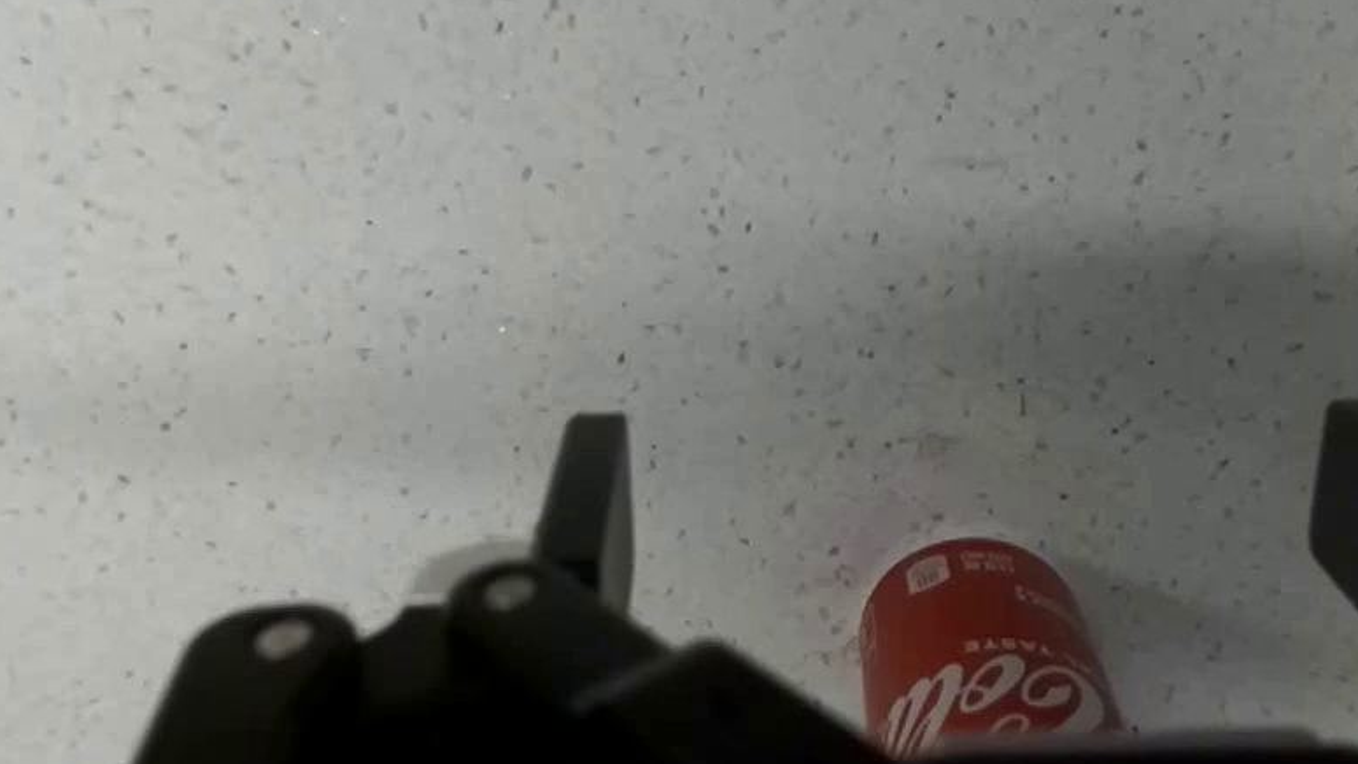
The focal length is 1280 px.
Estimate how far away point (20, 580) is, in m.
0.344
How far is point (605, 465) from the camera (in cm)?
14.7
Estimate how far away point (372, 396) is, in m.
0.323
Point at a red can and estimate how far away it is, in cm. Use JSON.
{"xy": [980, 664], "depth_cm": 25.9}
